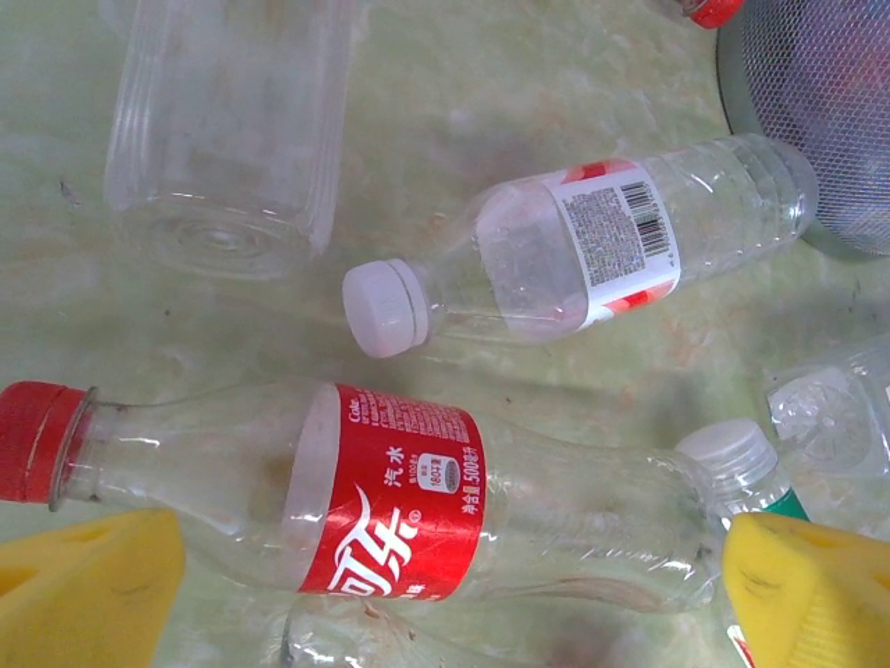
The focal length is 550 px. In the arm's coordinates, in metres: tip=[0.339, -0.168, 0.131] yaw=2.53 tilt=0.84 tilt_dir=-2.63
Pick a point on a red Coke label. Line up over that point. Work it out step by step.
Red Coke label: at (403, 525)
Going straight down, the gripper lands at: (360, 487)
Offset right in the image: about 0.013 m
Offset up in the image: about -0.010 m
Image right, in the arm's axes = (cos(yaw), sin(yaw)) = (cos(2.53), sin(2.53)) = (-0.819, 0.574)
Image up, in the arm's axes = (-sin(yaw), cos(yaw)) = (-0.574, -0.819)
Move = offset right * image right + offset up * image up = 0.013 * (-0.819, 0.574) + (-0.010) * (-0.574, -0.819) = (-0.005, 0.016) m
Goal = tip + move = (0.339, -0.168) + (-0.005, 0.016) = (0.334, -0.152) m
Length of the move = sqrt((-0.005)^2 + 0.016^2) = 0.017 m
Already lined up (within 0.02 m)? 0.017 < 0.02, so yes
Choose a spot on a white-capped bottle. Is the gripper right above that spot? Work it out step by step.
White-capped bottle: at (561, 251)
Going straight down, the gripper lands at: (360, 487)
Offset right in the image: about 0.067 m
Offset up in the image: about 0.077 m
Image right, in the arm's axes = (cos(yaw), sin(yaw)) = (cos(2.53), sin(2.53)) = (-0.819, 0.574)
Image up, in the arm's axes = (-sin(yaw), cos(yaw)) = (-0.574, -0.819)
Move = offset right * image right + offset up * image up = 0.067 * (-0.819, 0.574) + 0.077 * (-0.574, -0.819) = (-0.099, -0.025) m
Goal = tip + move = (0.339, -0.168) + (-0.099, -0.025) = (0.240, -0.193) m
Length of the move = sqrt((-0.099)^2 + (-0.025)^2) = 0.102 m
Lined up (within 0.02 m)? 0.102 >= 0.02, so no
